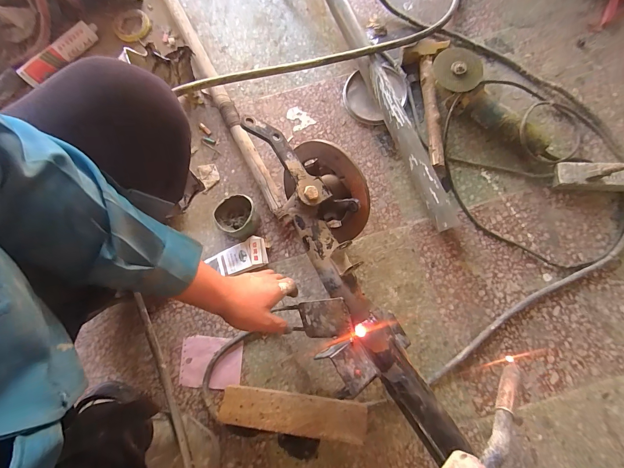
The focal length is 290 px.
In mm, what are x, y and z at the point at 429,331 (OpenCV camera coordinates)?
(243, 202, 602)

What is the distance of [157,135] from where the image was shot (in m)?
0.334

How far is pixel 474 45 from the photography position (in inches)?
28.31

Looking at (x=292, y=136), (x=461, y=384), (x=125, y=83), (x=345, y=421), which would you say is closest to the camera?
(x=125, y=83)

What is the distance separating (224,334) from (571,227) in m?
0.781

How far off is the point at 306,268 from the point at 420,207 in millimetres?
290

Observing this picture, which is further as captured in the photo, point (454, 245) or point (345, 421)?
point (454, 245)

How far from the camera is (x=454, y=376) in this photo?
1.913 ft

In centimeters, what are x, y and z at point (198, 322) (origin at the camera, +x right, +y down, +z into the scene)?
(-24.2, 18.8, 61.9)

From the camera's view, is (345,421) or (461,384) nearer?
(345,421)

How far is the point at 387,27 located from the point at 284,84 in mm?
304

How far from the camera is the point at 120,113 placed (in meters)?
0.312

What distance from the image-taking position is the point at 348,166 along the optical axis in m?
0.499

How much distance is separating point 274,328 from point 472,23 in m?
0.878

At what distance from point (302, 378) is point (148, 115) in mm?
528

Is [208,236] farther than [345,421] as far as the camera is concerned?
Yes

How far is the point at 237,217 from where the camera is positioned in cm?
63.9

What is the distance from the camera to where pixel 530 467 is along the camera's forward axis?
1.736 ft

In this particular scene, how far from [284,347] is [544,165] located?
68.9 cm

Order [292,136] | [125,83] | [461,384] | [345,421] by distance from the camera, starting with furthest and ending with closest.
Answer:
1. [292,136]
2. [461,384]
3. [345,421]
4. [125,83]

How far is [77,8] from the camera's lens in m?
0.743

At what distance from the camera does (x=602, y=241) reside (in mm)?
621

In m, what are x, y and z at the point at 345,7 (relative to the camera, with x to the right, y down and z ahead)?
(0.078, -0.527, 0.677)
